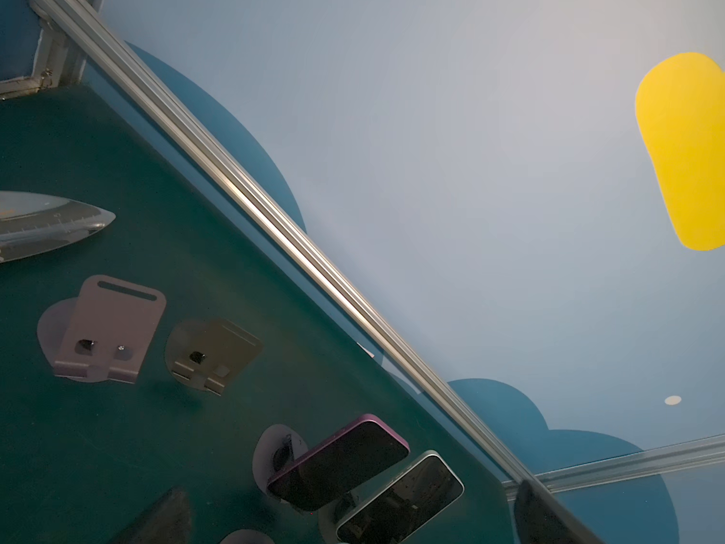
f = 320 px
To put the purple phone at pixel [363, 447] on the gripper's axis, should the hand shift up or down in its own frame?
Down.
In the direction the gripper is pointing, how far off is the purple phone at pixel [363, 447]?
Approximately 15.9 cm.
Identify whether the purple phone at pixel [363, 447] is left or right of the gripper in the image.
Right.
